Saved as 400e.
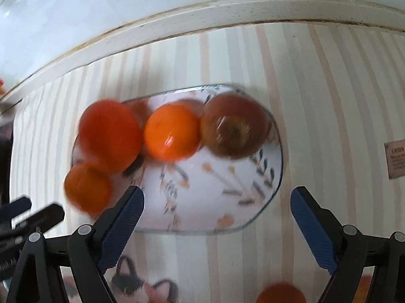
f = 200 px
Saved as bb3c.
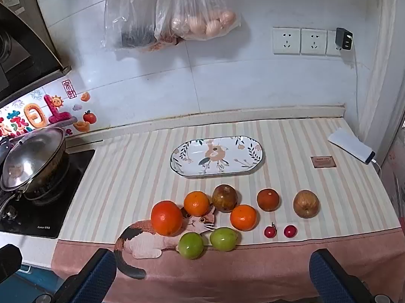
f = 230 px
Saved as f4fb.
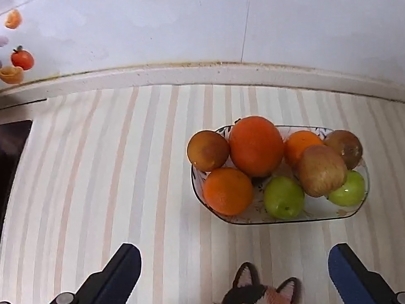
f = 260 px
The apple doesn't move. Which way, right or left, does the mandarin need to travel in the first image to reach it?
right
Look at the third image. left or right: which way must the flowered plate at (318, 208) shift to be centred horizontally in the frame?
left
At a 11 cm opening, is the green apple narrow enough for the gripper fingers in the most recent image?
yes
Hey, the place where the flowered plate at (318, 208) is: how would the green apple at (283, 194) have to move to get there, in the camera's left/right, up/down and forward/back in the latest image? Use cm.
right 6.1, down 2.4, forward 4.1
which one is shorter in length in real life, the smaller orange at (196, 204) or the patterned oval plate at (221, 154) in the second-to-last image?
smaller orange
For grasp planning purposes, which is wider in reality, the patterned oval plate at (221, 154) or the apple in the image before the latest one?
patterned oval plate
